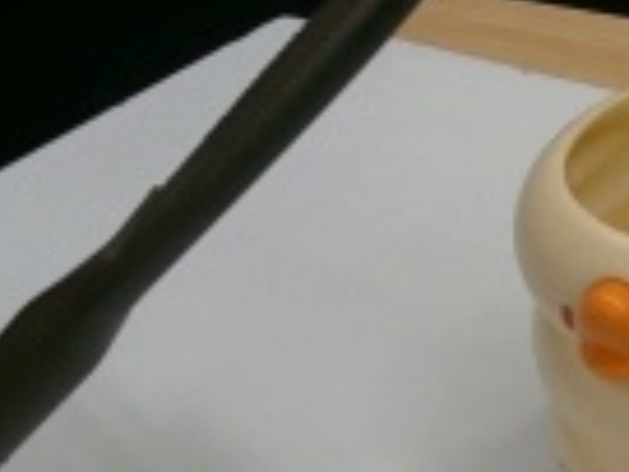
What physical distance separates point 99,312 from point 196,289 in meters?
0.23

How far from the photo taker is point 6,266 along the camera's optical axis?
1.543ft

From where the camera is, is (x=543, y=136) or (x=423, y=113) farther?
(x=423, y=113)

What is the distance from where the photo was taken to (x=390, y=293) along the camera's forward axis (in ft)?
1.24

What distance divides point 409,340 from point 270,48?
29.3cm

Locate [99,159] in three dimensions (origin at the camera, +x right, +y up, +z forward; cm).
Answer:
(-11.2, 3.9, 53.6)

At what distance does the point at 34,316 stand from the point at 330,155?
0.970 ft

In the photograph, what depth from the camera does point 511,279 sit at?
0.37m

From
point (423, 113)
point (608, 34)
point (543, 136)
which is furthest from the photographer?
point (608, 34)

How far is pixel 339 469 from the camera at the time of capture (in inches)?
12.20

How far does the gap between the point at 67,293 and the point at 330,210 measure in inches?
10.09

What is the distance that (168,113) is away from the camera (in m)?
0.56

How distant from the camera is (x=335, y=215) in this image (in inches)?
17.06

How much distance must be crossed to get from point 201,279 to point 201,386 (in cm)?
6.9

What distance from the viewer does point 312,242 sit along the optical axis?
0.42m

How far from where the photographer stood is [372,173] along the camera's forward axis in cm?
45.5

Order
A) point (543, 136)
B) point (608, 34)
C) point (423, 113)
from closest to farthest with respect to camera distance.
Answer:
point (543, 136) → point (423, 113) → point (608, 34)

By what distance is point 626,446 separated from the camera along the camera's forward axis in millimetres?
228

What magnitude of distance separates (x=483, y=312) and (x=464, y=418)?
52 millimetres

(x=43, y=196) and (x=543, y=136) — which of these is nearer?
(x=543, y=136)

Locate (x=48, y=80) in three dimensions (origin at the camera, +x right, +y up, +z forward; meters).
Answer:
(-0.330, 0.191, 1.287)

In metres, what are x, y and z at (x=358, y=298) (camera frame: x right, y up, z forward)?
(0.017, -0.024, 0.380)
